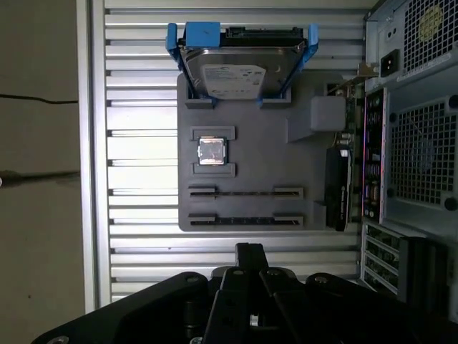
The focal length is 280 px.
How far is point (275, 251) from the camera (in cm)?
38.0
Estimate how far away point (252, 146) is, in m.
0.37
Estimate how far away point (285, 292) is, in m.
0.10
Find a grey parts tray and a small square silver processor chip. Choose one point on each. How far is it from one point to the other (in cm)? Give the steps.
Grey parts tray: at (268, 186), depth ≈ 37.0 cm
Small square silver processor chip: at (212, 147), depth ≈ 35.6 cm
Gap in the image plane ≈ 8.8 cm
Depth gap = 37.0 − 35.6 = 1.4 cm
Straight-line distance = √(gap in the image plane² + depth gap²) = √(8.8² + 1.4²) = 8.9 cm
